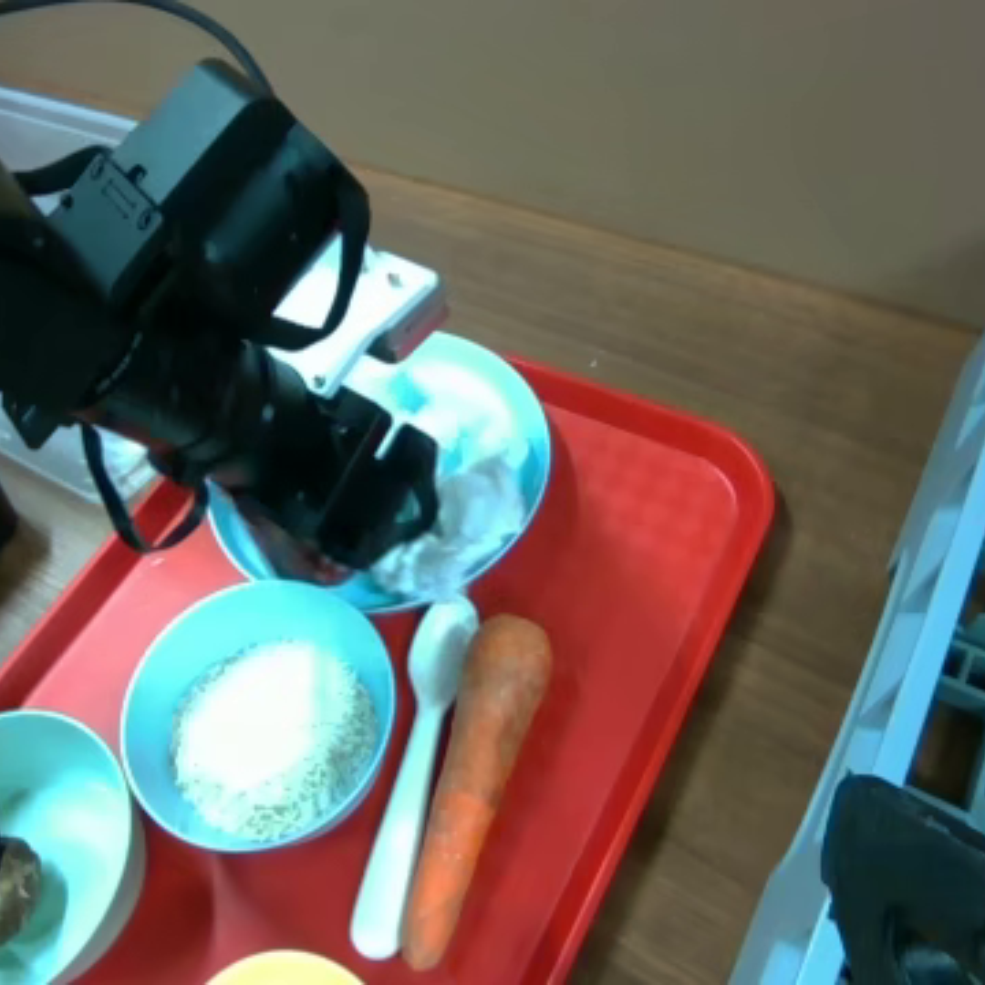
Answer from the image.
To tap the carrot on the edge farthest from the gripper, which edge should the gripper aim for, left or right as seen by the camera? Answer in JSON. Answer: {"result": "right"}
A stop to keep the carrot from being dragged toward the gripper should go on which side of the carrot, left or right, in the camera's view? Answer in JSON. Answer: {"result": "left"}
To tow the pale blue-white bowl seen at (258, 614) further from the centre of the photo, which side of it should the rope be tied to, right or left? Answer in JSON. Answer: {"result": "left"}
